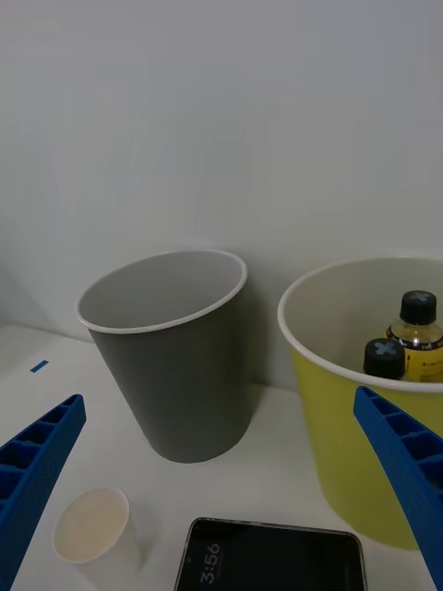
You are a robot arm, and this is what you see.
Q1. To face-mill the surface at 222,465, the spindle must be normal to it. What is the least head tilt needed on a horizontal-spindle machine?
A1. roughly 90 deg

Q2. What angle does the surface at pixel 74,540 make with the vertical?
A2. roughly 53 deg

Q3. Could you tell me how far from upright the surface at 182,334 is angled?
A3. roughly 10 deg

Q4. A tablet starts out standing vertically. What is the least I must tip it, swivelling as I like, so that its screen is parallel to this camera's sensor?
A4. roughly 27 deg

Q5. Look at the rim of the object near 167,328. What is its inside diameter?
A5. roughly 0.196 metres

